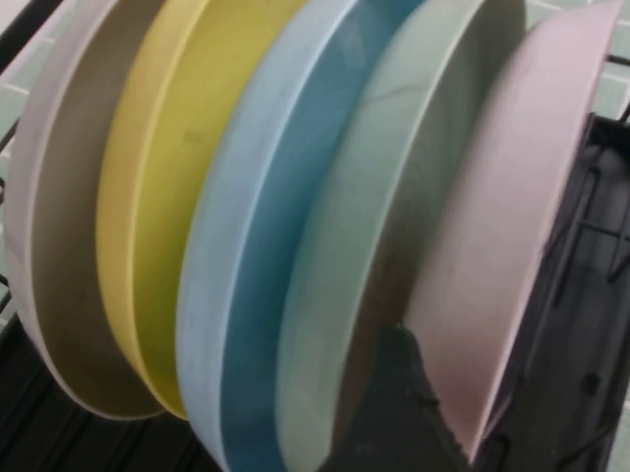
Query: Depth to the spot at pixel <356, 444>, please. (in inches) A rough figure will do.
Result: about 3 in
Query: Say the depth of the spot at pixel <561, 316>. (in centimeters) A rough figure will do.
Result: about 29 cm
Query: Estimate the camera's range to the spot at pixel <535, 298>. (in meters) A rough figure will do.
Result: about 0.30 m
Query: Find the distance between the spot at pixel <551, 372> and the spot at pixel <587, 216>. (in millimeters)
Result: about 89 mm
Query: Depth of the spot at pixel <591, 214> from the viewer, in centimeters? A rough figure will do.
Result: about 32 cm
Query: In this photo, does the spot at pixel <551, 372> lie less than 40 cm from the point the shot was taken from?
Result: yes
